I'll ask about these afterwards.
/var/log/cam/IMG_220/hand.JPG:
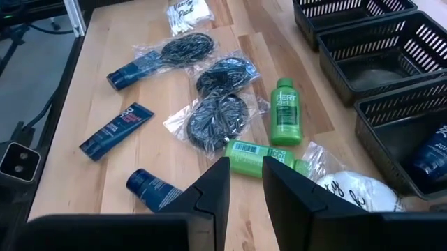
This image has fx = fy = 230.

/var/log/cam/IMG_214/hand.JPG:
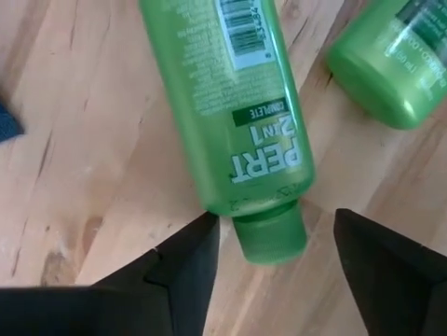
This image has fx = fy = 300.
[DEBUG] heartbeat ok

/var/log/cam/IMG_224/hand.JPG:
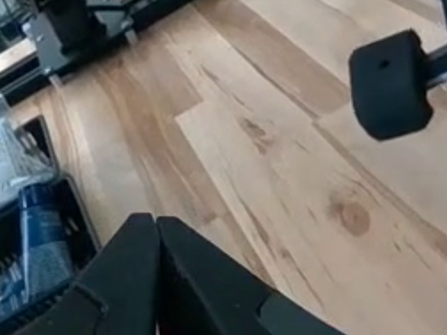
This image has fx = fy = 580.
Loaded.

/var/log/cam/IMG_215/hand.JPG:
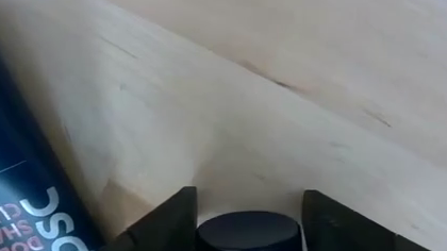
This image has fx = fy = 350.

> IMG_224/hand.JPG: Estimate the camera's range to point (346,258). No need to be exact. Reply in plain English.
In camera coordinates, point (346,258) has a depth of 0.38 metres.
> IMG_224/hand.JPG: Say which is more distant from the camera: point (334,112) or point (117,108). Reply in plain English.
Out of point (334,112) and point (117,108), the one further from the camera is point (117,108).
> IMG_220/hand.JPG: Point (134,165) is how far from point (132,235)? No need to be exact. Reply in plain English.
The distance of point (132,235) from point (134,165) is about 0.29 metres.
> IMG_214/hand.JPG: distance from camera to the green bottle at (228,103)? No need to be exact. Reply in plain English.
The green bottle at (228,103) appears at a camera distance of 0.09 metres.
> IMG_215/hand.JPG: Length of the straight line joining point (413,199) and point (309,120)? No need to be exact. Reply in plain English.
distance from point (413,199) to point (309,120) is roughly 0.04 metres
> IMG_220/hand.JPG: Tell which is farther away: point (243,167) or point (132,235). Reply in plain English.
Looking at point (243,167) and point (132,235), the one further back is point (243,167).
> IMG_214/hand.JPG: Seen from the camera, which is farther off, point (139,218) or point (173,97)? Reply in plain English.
Given point (139,218) and point (173,97), the farther one from the lens is point (139,218).
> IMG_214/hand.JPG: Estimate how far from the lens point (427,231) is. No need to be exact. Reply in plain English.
Point (427,231) lies at roughly 0.11 metres from the camera.
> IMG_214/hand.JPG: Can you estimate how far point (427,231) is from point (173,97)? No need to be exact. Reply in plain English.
As the crow flies, point (173,97) to point (427,231) is 0.11 metres.
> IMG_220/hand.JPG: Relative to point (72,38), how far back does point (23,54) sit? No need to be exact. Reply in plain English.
Point (23,54) sits deeper in the scene than point (72,38), by 1.48 metres.
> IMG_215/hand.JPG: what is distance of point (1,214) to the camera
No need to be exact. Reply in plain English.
Along the camera's viewing axis, point (1,214) is 0.09 metres out.
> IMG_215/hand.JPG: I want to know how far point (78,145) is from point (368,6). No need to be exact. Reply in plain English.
In the real scene, point (78,145) and point (368,6) are separated by 0.10 metres, point to point.
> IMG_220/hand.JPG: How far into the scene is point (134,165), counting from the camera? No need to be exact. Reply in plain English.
Point (134,165) sits 0.30 metres from the camera.
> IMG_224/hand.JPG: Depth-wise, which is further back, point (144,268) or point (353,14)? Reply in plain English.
Of the two, point (144,268) and point (353,14), the farther is point (353,14).
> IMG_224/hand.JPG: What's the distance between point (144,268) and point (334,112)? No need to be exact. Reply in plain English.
Point (334,112) lies at a distance from point (144,268) of about 0.41 metres.
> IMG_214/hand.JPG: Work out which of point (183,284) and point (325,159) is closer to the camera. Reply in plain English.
Comparing point (183,284) and point (325,159), the smaller distance from the camera belongs to point (183,284).
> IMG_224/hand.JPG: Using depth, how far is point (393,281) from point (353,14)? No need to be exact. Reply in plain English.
The segment joining point (393,281) and point (353,14) has a length of 0.29 metres.
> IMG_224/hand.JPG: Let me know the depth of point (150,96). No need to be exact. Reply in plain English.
Seen from the camera, point (150,96) lies at a depth of 0.59 metres.
